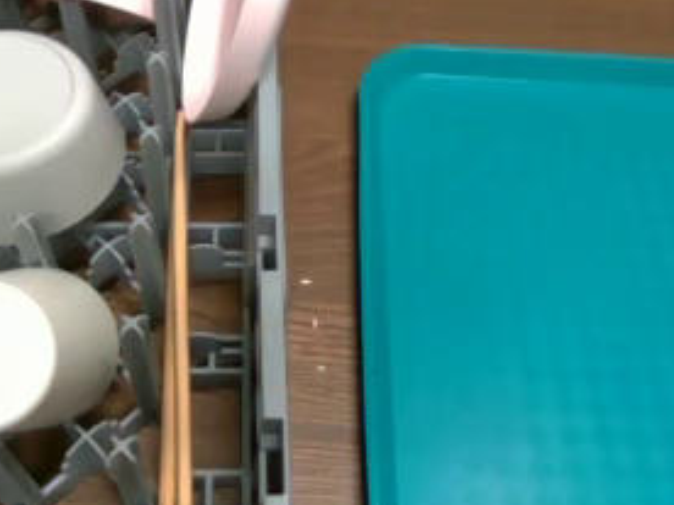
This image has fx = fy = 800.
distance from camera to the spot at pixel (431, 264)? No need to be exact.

About 18 in

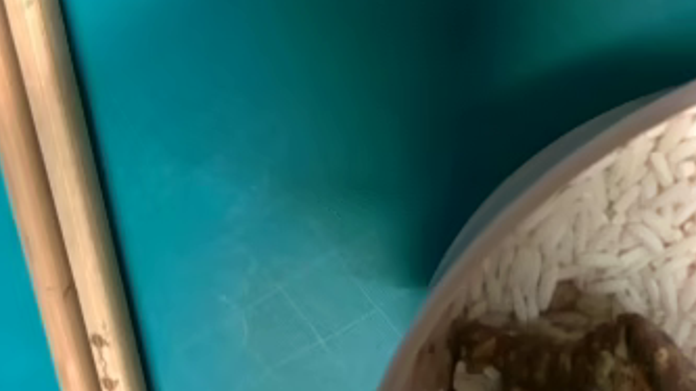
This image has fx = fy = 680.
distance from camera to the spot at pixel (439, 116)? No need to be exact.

About 4 in

